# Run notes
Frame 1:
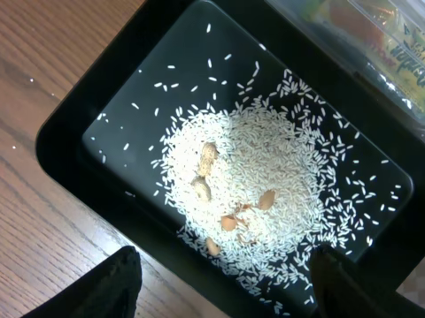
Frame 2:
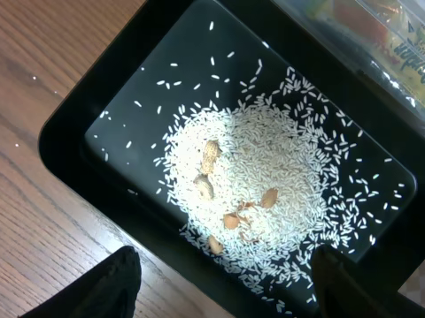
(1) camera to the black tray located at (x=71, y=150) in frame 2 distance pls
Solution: Approximately 0.230 meters.
